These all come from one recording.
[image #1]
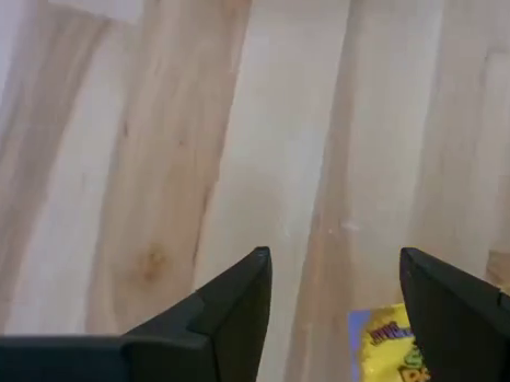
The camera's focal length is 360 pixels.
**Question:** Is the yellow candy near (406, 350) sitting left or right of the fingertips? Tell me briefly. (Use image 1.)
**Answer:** My answer: right.

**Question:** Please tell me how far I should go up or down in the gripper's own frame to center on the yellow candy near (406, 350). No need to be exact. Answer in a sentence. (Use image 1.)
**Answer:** I'd say 59 millimeters down.

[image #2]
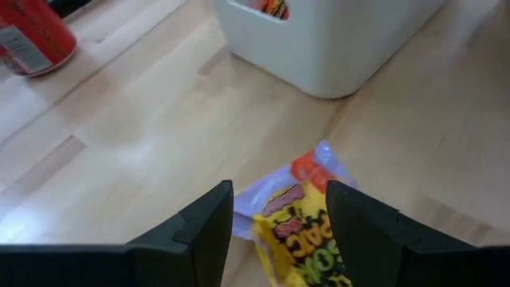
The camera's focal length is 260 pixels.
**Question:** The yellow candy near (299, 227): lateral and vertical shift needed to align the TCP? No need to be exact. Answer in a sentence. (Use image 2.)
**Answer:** The move is 9 millimeters to the right and 20 millimeters down.

